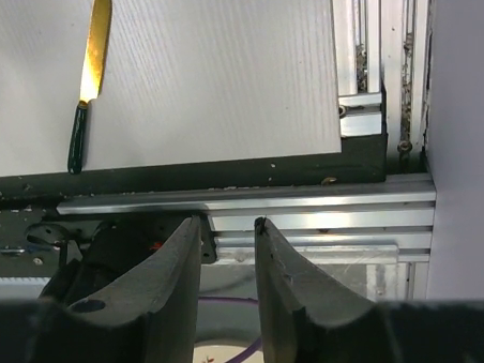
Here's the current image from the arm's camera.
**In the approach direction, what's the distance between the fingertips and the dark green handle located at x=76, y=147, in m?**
0.191 metres

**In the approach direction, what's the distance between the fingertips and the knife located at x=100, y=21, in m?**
0.220 metres

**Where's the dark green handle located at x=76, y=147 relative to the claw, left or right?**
Left

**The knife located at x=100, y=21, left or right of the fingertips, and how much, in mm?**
101 millimetres to the left

